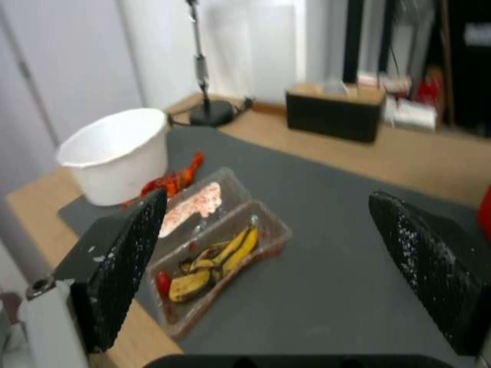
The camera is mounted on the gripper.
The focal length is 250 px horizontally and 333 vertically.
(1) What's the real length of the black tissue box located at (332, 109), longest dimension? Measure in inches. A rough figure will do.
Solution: Maybe 9 inches.
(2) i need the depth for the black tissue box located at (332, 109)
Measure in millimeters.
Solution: Its depth is about 596 millimeters.
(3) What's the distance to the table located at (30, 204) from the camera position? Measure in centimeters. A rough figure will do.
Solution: The table located at (30, 204) sits about 58 centimeters away.
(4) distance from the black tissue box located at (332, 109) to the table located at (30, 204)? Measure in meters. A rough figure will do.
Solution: Roughly 0.74 meters in a straight line.
